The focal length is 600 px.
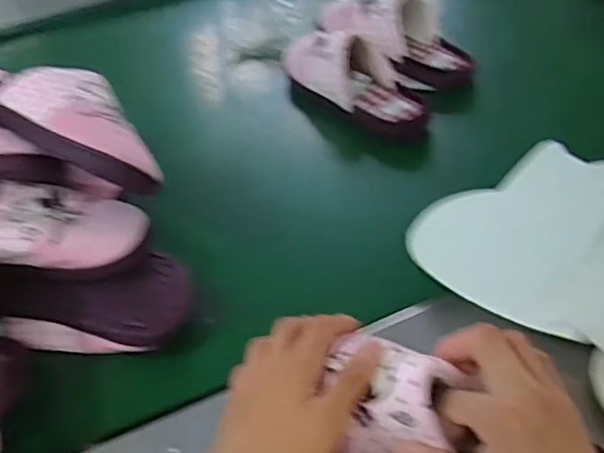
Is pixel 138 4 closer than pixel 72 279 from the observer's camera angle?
No

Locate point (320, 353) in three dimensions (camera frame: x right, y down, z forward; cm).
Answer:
(1.2, 8.7, 40.9)

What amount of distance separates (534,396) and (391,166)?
429 millimetres

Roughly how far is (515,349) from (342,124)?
0.446m

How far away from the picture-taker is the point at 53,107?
51.5cm

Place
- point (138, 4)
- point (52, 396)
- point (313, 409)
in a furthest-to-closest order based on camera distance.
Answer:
point (138, 4) → point (52, 396) → point (313, 409)

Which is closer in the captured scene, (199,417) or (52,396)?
(199,417)

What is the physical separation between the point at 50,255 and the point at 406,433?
0.337 metres

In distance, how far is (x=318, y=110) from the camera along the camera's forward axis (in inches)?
30.95

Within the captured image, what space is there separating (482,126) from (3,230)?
61.3 cm

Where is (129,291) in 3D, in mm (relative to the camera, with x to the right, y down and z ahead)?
(-154, 58, 537)

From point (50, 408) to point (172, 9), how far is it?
656mm

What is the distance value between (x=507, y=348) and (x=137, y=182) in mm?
343

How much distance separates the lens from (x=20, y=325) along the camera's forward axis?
1.808 feet

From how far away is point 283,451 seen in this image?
0.355m

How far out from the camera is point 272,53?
0.902 metres

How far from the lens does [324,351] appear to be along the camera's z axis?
1.357 ft

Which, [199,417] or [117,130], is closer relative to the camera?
[199,417]

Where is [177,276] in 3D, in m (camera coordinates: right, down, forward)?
(-0.114, 0.046, 0.548)

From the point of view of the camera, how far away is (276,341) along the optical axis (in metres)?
0.437

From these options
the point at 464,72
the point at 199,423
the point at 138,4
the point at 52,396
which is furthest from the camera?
the point at 138,4

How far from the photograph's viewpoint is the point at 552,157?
0.581 meters

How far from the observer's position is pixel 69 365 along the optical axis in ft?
1.733
